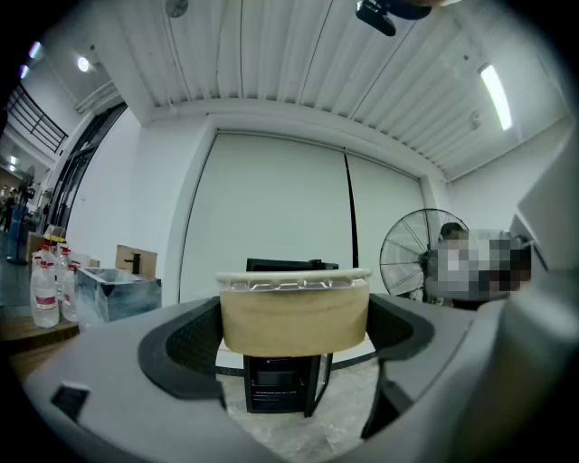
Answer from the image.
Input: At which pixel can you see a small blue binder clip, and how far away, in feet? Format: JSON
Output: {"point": null, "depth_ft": null}
